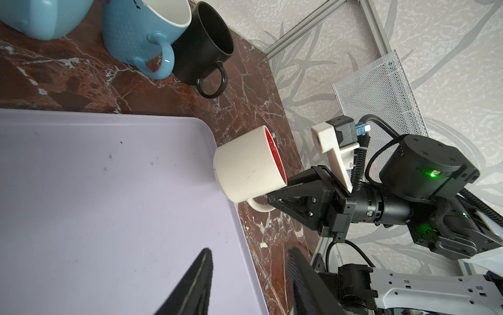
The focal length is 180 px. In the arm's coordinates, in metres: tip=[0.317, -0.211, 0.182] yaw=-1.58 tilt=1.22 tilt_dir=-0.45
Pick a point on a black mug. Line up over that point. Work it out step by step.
Black mug: at (203, 47)
Spot straight below the gripper: (126, 266)
Offset right in the image ~ -0.011 m, ignoring height (the point only appears right of the landing spot because of the viewpoint)
Offset up in the image ~ 0.272 m
Image right, in the arm's axes = (cos(yaw), sin(yaw)) = (cos(-1.58), sin(-1.58)) = (-0.009, -1.000)
Image up, in the arm's axes = (-sin(yaw), cos(yaw)) = (1.000, -0.009)
Move = offset right * image right + offset up * image up = -0.011 * (-0.009, -1.000) + 0.272 * (1.000, -0.009) = (0.272, 0.009) m
Goal = tip + move = (0.317, -0.211) + (0.272, 0.009) = (0.589, -0.202) m
Distance to move = sqrt(0.272**2 + 0.009**2) = 0.272 m
Lined up to begin with (within 0.02 m)? 0.272 >= 0.02, so no
